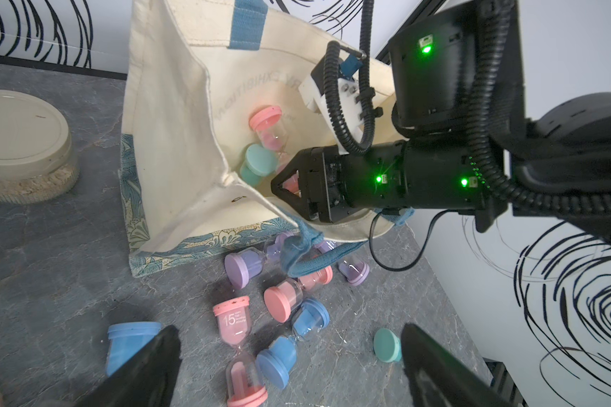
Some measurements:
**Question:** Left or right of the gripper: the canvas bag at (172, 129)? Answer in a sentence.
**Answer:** Pretty sure it's left.

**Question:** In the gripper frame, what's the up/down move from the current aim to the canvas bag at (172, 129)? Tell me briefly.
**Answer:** Target offset 5.2 cm up.

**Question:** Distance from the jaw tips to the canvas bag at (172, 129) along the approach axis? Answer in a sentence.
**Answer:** It's 10.5 cm.

